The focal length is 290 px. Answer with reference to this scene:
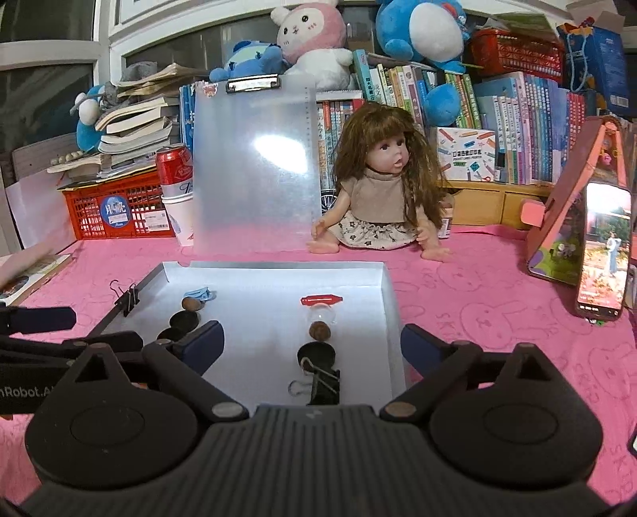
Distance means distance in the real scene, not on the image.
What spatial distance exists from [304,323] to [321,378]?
0.08 m

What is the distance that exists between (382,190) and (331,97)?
0.20 metres

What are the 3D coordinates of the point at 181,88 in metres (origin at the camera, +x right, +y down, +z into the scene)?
(-0.253, -0.314, 0.462)

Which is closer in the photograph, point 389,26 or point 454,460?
point 454,460

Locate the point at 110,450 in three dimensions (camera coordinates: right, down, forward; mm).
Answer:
(-38, 37, 36)

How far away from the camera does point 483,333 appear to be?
0.877 feet

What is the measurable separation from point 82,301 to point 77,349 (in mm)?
350

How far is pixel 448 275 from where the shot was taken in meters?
0.38

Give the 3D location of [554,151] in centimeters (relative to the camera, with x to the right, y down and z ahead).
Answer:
(50.9, -21.5, 45.0)

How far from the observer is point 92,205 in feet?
1.88

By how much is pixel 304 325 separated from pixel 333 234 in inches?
7.92

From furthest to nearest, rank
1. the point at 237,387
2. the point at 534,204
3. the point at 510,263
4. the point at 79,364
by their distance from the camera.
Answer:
the point at 510,263 > the point at 534,204 > the point at 237,387 > the point at 79,364

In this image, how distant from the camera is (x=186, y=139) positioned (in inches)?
20.00

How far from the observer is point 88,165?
51.9cm

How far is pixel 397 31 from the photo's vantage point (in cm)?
42.5

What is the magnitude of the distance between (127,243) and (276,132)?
1.298 feet

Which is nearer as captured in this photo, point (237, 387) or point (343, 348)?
point (237, 387)

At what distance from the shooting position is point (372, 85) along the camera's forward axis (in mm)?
478

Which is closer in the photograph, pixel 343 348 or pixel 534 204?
pixel 343 348

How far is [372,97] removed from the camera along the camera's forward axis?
48.4 centimetres

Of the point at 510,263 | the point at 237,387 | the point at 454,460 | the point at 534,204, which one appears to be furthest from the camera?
the point at 510,263

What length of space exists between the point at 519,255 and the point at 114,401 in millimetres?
524

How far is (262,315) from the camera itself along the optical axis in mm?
315
